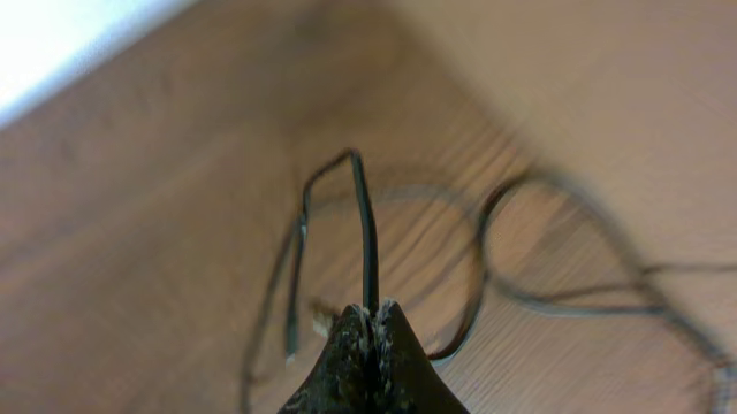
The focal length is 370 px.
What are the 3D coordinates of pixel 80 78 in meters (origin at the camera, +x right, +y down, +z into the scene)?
(-0.217, -0.096, 0.281)

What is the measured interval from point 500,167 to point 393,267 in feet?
0.378

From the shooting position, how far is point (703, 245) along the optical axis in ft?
0.951

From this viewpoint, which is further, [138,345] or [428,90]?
[428,90]

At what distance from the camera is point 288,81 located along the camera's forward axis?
29.3 centimetres

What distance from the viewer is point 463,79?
0.997ft

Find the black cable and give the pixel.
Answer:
(369, 230)

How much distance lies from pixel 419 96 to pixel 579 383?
244 mm

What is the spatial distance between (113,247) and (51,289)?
0.154 feet

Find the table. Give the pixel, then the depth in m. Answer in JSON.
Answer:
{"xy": [138, 230], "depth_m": 0.263}

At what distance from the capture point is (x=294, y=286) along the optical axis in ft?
0.864

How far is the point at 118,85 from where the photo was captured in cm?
28.2

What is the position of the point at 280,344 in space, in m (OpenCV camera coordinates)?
(-0.058, 0.096, 0.255)

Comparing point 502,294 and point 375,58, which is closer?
point 502,294

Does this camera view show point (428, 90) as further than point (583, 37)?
No

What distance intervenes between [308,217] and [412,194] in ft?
0.262

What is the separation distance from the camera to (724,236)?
29.3 centimetres

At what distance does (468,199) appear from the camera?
11.21 inches

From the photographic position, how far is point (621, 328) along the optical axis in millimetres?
273
